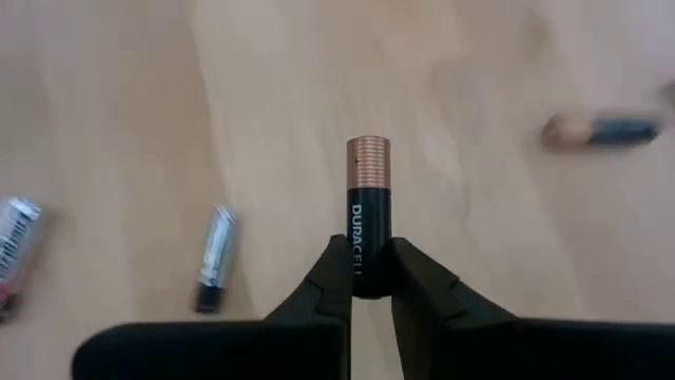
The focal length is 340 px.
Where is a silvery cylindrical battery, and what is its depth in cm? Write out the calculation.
Location: (214, 276)
Edges: (207, 312), (227, 208)
Apparent size = √((227 - 207)² + (312 - 208)²) = 106 px
Real size ≈ 4.3 cm
Distance = focal length × real size / apparent size = 340 × 4.3 / 106 = 13.8 cm
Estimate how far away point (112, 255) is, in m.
0.147
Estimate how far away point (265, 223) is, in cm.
15.3
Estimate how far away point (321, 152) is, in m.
0.164
